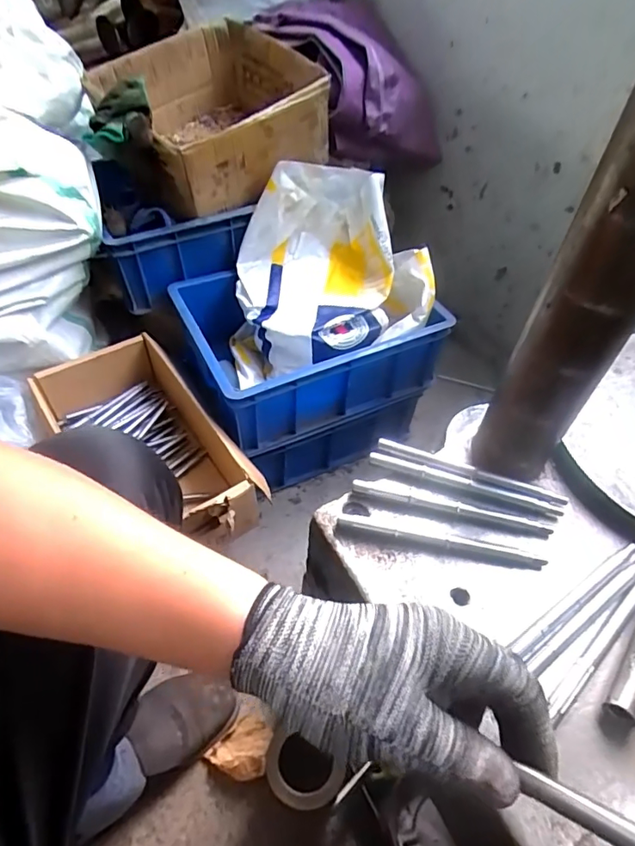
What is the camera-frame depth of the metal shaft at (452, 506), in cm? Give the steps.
Edge pixels: (351, 487), (553, 533)
True size across the line of sight: about 17.1 cm
Apparent size = sqrt((553 - 351)^2 + (533 - 487)^2) = 207 px
Focal length: about 520 px
Depth = focal length * true size / apparent size = 520 * 17.1 / 207 = 43.0 cm
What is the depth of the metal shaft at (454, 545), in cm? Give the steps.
Edge pixels: (336, 522), (547, 564)
True size across the line of sight: about 17.0 cm
Apparent size = sqrt((547 - 336)^2 + (564 - 522)^2) = 215 px
Depth = focal length * true size / apparent size = 520 * 17.0 / 215 = 41.1 cm
